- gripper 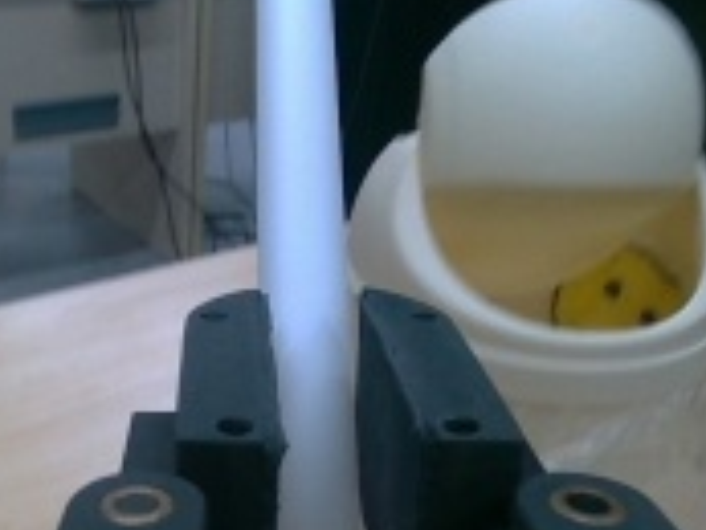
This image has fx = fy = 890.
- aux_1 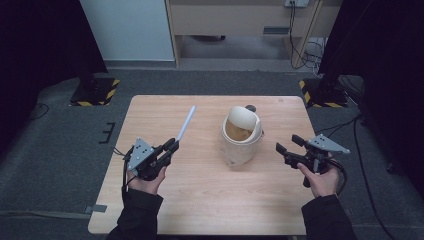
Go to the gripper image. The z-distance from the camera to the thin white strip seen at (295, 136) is 13.2 centimetres.
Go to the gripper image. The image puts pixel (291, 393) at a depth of 10.5 centimetres.
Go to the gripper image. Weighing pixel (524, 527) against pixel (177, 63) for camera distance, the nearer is pixel (524, 527).
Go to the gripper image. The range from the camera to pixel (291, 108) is 13.6 centimetres.
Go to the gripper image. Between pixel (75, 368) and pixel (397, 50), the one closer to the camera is pixel (75, 368).
